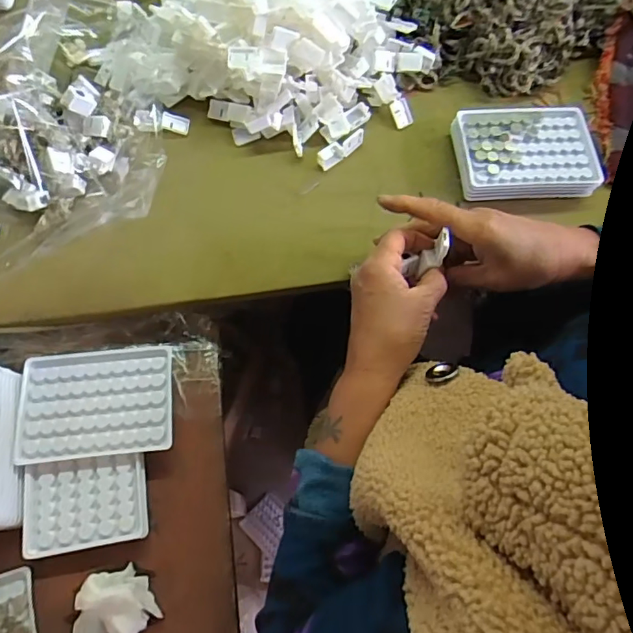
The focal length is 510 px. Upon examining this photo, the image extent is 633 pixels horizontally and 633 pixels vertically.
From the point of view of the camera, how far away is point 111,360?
1.514 feet

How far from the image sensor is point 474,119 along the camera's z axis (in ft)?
1.685

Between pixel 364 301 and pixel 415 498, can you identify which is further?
pixel 364 301

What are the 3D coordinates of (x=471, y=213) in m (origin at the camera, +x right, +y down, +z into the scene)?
(0.120, -0.080, 0.396)

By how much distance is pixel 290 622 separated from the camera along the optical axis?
0.333 meters

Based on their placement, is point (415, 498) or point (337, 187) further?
point (337, 187)

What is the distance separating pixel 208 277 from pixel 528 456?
1.134 feet

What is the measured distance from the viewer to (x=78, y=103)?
1.580 ft

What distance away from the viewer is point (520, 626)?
15.8cm

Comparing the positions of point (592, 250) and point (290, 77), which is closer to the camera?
point (592, 250)

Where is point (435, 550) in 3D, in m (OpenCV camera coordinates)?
(0.047, 0.093, 0.202)

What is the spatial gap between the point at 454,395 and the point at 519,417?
0.140 meters

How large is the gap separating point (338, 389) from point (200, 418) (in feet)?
0.493

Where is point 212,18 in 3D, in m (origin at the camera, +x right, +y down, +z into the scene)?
(-0.103, -0.293, 0.502)

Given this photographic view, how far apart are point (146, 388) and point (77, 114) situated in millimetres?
274

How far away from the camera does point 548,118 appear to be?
522 millimetres

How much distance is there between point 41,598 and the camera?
40.7 centimetres

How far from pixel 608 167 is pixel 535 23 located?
17.0 cm

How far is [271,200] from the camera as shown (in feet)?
1.656

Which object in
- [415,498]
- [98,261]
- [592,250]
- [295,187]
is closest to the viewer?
[415,498]

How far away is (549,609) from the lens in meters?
0.166

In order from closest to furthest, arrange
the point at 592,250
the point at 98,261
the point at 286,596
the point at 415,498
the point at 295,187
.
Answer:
the point at 415,498, the point at 286,596, the point at 592,250, the point at 98,261, the point at 295,187

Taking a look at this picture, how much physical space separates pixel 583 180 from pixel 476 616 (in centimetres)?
45.1
